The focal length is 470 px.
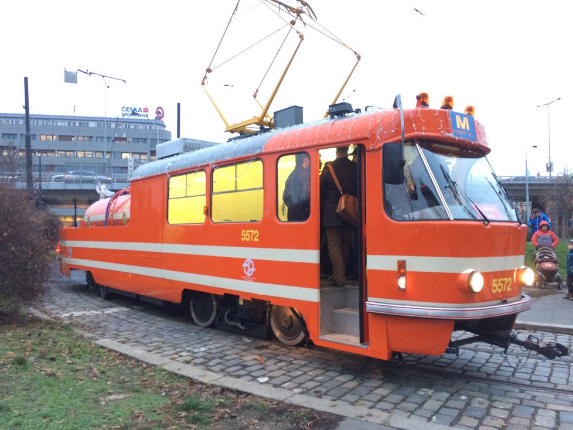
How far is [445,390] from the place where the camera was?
4980mm

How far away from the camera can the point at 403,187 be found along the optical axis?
504 cm

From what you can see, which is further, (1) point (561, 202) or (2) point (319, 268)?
(1) point (561, 202)

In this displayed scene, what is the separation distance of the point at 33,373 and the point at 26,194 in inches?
168

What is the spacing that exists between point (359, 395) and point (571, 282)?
6834 mm

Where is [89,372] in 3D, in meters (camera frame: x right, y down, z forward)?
(-2.27, 1.82, 5.47)

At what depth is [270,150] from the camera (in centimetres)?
659

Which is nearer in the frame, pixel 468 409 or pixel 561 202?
pixel 468 409

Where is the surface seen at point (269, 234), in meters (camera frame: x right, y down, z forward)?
(-0.24, 0.26, 6.47)

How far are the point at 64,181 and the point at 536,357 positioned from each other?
39.0 m

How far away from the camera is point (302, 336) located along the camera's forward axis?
6547 millimetres

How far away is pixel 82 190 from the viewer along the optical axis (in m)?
39.9

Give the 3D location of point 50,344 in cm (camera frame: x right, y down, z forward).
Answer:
(-325, 177, 651)

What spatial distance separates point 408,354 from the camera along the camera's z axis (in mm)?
6402

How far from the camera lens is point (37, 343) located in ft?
21.3

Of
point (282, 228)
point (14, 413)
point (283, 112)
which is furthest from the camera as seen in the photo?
point (283, 112)

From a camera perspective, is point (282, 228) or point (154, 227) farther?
point (154, 227)

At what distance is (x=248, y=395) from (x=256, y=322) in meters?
2.50

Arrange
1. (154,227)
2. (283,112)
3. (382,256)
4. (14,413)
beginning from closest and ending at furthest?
(14,413) → (382,256) → (283,112) → (154,227)

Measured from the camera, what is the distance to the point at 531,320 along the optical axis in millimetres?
7812

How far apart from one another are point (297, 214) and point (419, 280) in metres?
1.94

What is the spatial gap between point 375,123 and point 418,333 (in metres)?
2.31

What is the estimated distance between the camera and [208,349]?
6719 mm
